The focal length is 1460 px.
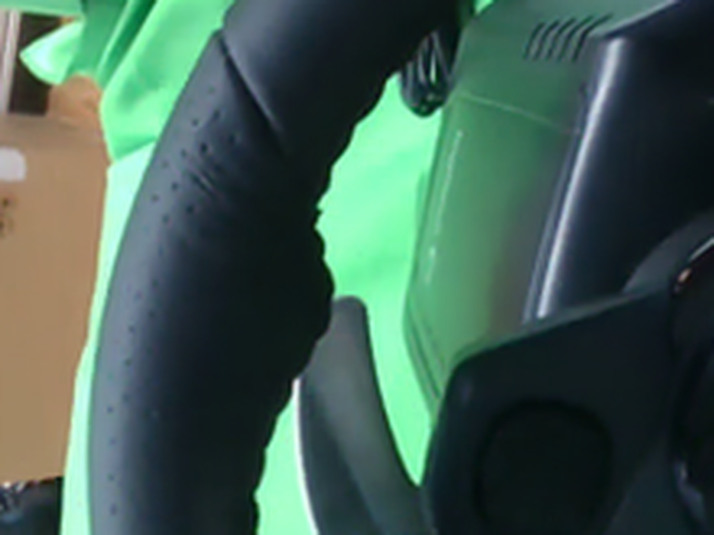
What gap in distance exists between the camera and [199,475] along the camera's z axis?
9.61 inches

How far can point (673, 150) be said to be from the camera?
318 mm

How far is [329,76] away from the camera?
0.764 ft

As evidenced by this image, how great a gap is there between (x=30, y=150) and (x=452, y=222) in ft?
4.631

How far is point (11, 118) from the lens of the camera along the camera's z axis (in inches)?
78.44

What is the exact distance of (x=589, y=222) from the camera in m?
0.324

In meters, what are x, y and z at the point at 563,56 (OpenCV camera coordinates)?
(0.049, -0.050, 0.343)

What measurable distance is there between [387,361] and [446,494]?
0.302 metres

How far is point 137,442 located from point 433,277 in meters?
0.193

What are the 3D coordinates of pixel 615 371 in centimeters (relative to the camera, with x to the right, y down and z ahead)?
(4.7, 1.9, 26.5)

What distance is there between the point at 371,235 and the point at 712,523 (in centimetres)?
31.7

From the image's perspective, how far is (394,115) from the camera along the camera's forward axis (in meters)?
0.567

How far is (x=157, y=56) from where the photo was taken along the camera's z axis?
24.58 inches

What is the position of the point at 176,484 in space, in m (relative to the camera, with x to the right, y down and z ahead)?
(-0.029, 0.035, 0.244)

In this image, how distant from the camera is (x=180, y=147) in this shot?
237 millimetres

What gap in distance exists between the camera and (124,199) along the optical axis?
0.676 m

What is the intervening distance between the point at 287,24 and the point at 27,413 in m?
1.668
